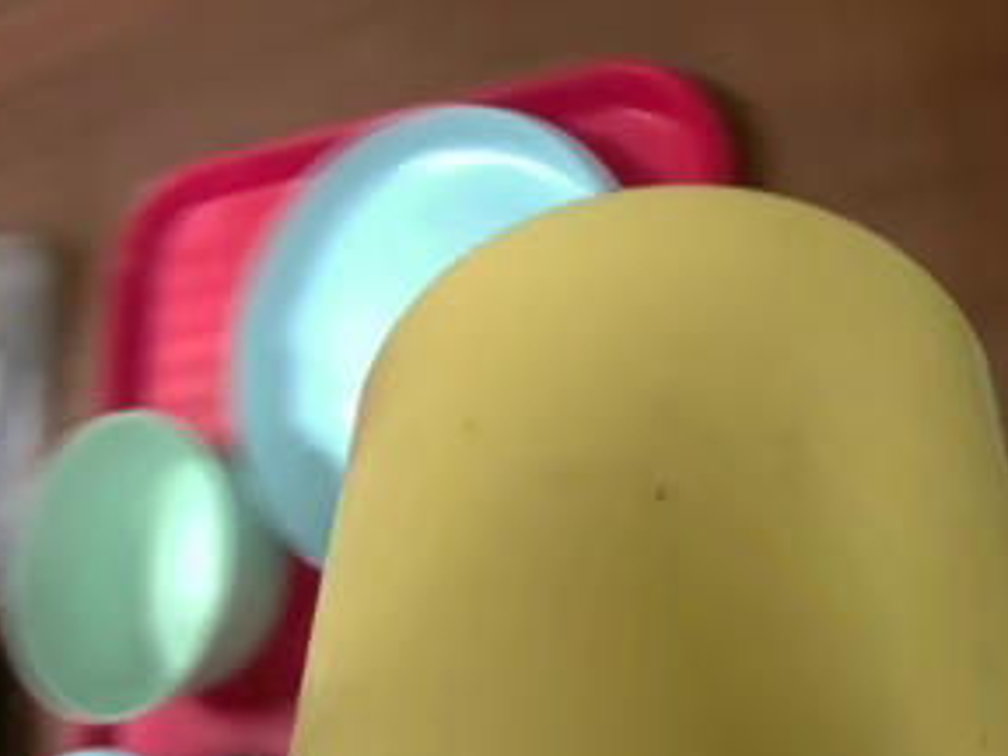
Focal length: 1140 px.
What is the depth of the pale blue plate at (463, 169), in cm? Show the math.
Physical size: about 17.6 cm
Edges: (242, 463), (511, 114)
Size in pixels = sqrt((511 - 242)^2 + (463 - 114)^2) = 441 px
Depth = focal length * physical size / size in pixels = 1140 * 17.6 / 441 = 45.5 cm
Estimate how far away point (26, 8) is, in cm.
60.9
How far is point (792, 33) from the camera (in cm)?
41.2
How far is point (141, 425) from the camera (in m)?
0.452
